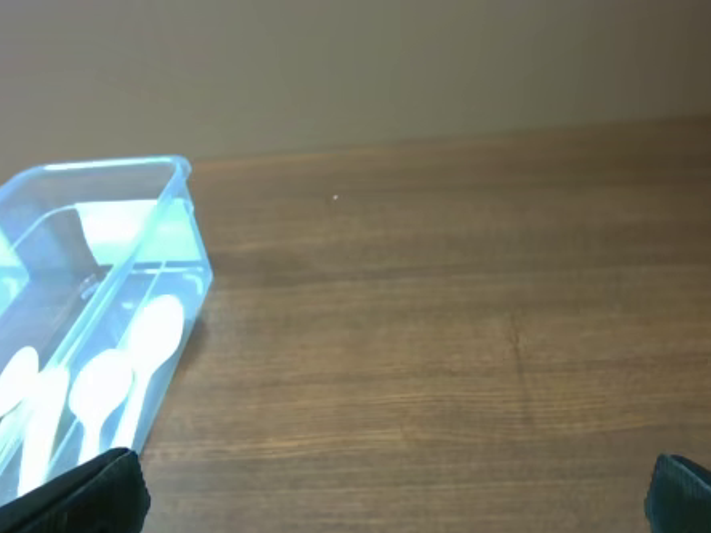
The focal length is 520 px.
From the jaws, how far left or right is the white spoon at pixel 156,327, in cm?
16.8 to the left
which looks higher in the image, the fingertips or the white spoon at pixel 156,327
the white spoon at pixel 156,327
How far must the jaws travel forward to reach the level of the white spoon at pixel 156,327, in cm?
24.3
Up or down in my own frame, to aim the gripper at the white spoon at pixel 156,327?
down
